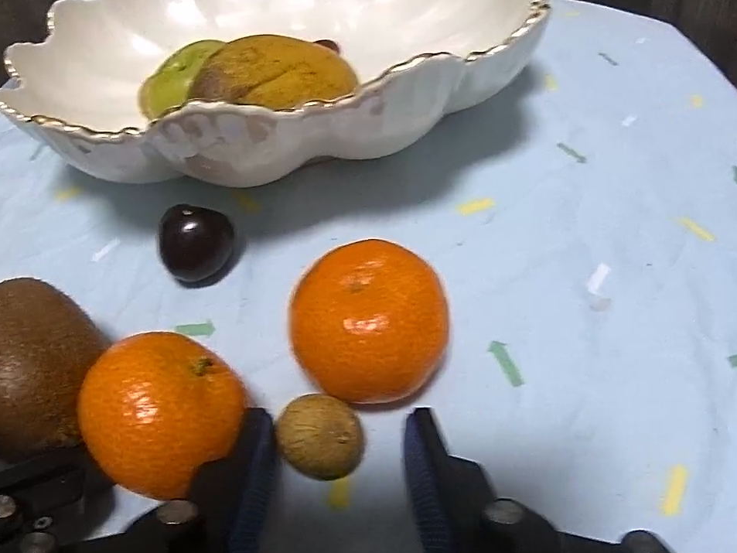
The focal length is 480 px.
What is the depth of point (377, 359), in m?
0.115
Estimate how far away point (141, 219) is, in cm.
19.1
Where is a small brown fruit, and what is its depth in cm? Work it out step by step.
Position in the image: (320, 436)
Opposite edges: (280, 415), (361, 458)
Apparent size = √((361 - 280)² + (458 - 415)²) = 92 px
Physical size ≈ 2.4 cm
Distance from the camera = focal length · physical size / apparent size = 480 · 2.4 / 92 = 12.5 cm
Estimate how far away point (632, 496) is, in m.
0.106
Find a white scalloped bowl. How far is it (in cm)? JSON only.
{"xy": [436, 18], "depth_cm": 24.4}
